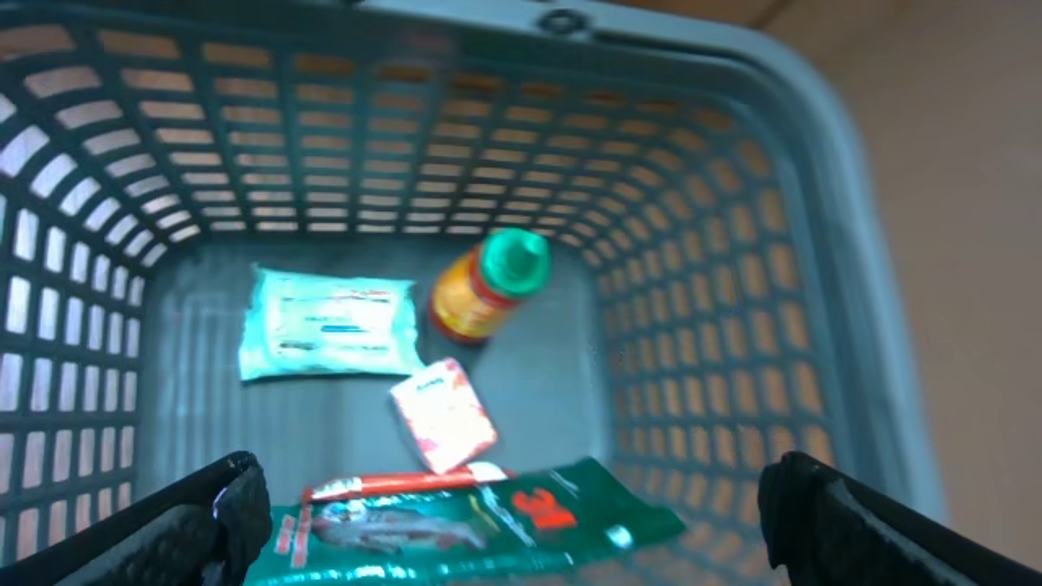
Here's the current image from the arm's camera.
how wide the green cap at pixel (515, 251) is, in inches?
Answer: 1.5
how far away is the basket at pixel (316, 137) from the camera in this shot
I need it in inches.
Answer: 11.6
